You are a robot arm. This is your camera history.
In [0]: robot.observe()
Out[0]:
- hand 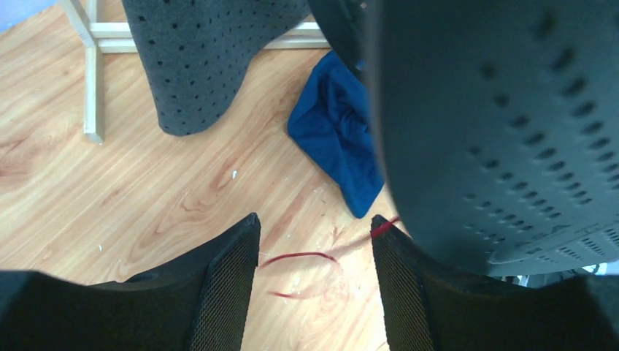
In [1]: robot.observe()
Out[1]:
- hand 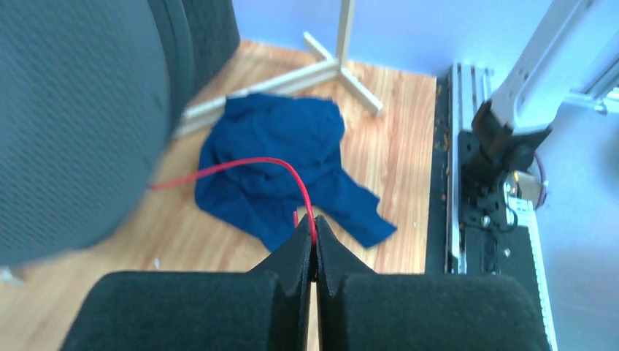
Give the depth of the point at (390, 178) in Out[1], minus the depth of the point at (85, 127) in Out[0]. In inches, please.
6.3

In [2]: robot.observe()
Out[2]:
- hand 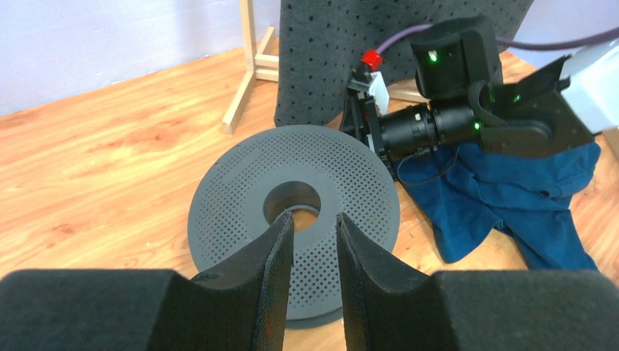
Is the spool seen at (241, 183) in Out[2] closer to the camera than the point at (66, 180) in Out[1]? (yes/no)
no

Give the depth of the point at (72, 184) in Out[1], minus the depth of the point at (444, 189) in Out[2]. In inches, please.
-10.7

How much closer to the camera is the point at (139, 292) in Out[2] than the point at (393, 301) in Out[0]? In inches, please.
2.8

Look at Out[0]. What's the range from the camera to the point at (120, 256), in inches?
13.4

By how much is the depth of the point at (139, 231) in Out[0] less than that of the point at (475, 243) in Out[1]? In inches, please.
4.1

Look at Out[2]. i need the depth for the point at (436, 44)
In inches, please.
11.0

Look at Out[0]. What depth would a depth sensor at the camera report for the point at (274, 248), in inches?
14.9

